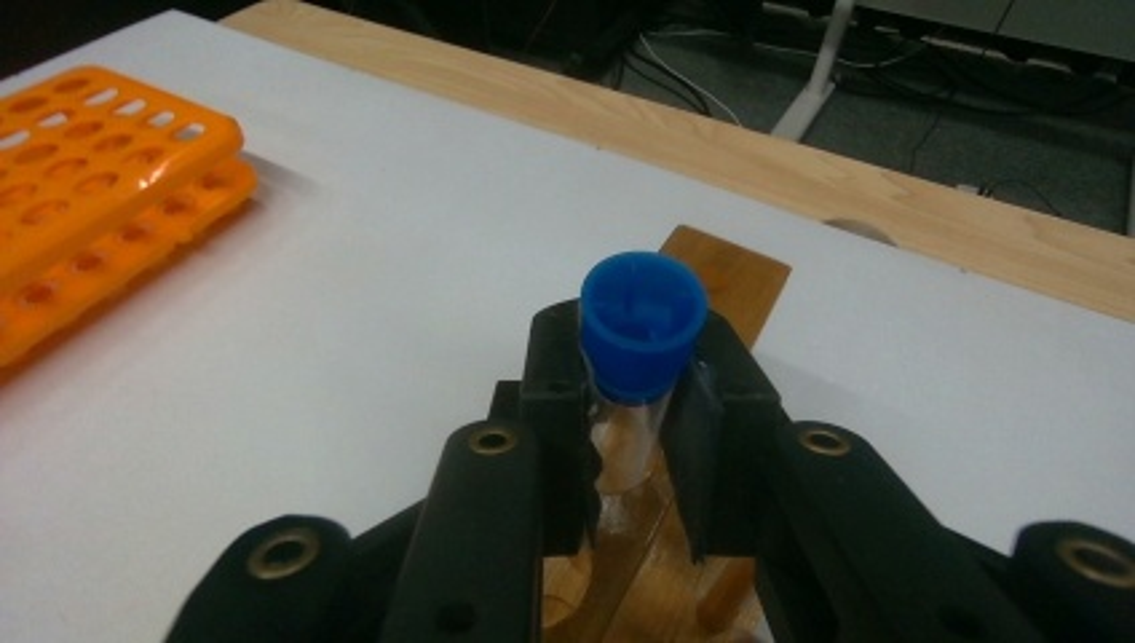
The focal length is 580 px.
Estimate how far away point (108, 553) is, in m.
0.196
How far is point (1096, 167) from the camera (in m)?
1.377
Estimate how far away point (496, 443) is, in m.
0.070
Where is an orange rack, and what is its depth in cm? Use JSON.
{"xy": [124, 172], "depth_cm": 25.5}
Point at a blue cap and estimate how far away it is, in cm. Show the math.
Location: (643, 304)
Endpoints: (643, 253), (643, 400)
Size in pixels = 400 - 253 = 147 px
Actual size: about 2.1 cm
Distance from the camera = focal length * actual size / size in pixels = 580 * 2.1 / 147 = 8.3 cm
